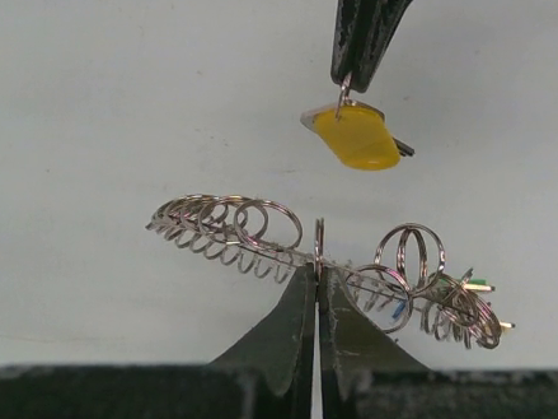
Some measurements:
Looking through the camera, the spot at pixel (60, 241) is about 47.6 cm away.
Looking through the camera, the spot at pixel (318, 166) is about 40.2 cm away.
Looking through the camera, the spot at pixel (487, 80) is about 36.6 cm away.
